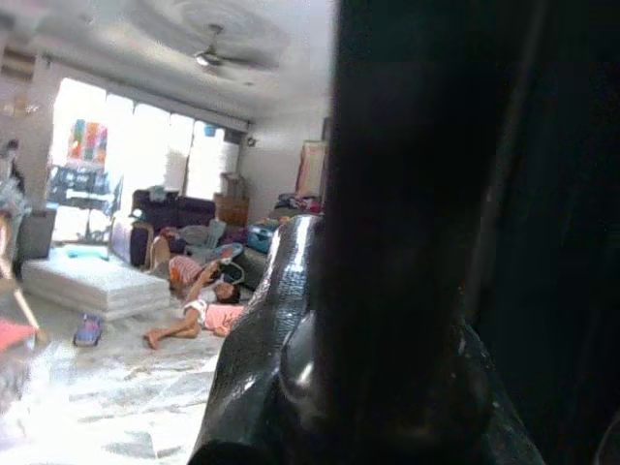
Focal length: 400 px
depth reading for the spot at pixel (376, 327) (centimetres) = 6.3
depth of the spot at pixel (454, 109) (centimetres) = 5.7
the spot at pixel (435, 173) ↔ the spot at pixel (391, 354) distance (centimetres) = 3.0
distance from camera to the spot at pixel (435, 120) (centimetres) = 5.8
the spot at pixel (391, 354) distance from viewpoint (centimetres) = 6.3
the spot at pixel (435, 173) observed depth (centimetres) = 6.3
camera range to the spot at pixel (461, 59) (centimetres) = 5.2
